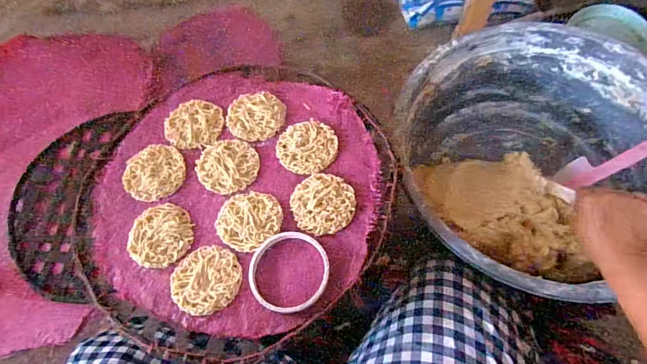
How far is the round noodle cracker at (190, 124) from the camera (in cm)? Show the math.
Opposite edges: (163, 125), (224, 125)
Actual size ≈ 8.2 cm
Size in pixels = 224 - 163 = 61 px
Focal length ≈ 390 px
Depth = focal length × actual size / size in pixels = 390 × 8.2 / 61 = 52.4 cm
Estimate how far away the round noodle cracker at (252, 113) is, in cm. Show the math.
Opposite edges: (225, 116), (286, 116)
Actual size ≈ 8.1 cm
Size in pixels = 286 - 225 = 61 px
Depth = focal length × actual size / size in pixels = 390 × 8.1 / 61 = 51.8 cm
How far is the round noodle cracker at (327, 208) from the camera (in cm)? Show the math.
Opposite edges: (289, 203), (356, 203)
Actual size ≈ 8.1 cm
Size in pixels = 356 - 289 = 67 px
Depth = focal length × actual size / size in pixels = 390 × 8.1 / 67 = 47.1 cm
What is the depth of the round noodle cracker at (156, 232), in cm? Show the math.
Opposite edges: (128, 236), (194, 236)
Actual size ≈ 7.9 cm
Size in pixels = 194 - 128 = 66 px
Depth = focal length × actual size / size in pixels = 390 × 7.9 / 66 = 46.7 cm
